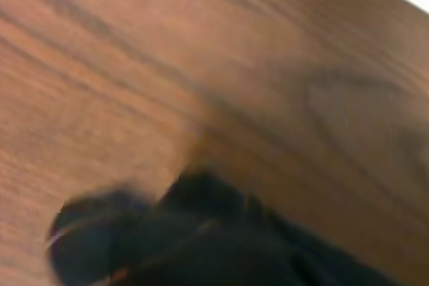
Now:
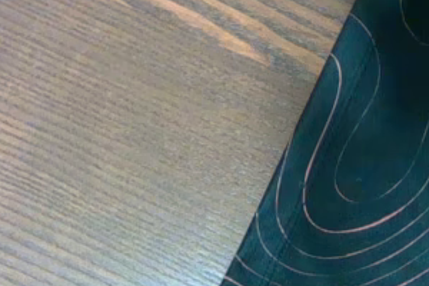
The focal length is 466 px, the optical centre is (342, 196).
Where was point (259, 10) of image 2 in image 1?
out of view
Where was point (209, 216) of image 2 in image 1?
out of view
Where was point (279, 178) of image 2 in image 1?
out of view
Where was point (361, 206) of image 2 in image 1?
out of view
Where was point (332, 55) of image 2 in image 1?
out of view
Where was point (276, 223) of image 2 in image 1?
out of view
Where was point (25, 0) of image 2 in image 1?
out of view
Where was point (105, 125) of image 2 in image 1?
out of view
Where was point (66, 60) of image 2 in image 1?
out of view
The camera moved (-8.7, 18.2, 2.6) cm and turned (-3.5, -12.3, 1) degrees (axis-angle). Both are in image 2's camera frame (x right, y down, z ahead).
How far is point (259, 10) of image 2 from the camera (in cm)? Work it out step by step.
Same point in image 1: out of view, so can't triangulate
Depth by eye: about 23.5 cm
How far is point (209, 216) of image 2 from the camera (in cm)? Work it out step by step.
Same point in image 1: out of view, so can't triangulate
Depth by eye: about 22.2 cm
